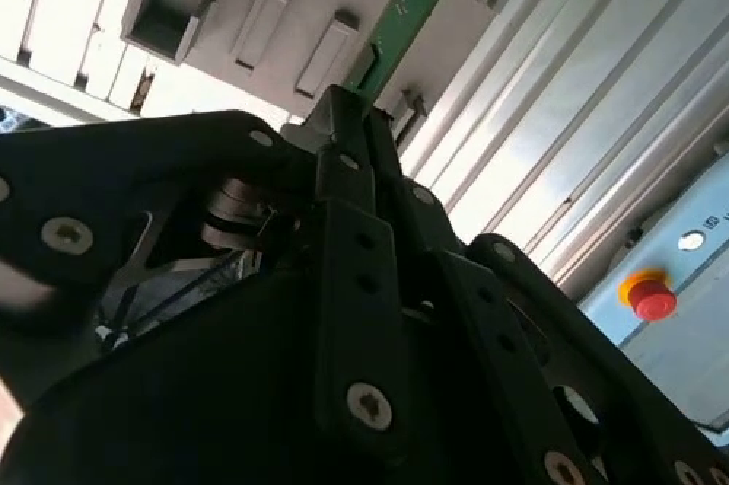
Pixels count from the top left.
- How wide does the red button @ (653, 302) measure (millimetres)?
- about 28 mm
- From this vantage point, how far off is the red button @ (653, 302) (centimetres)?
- about 40.3 cm
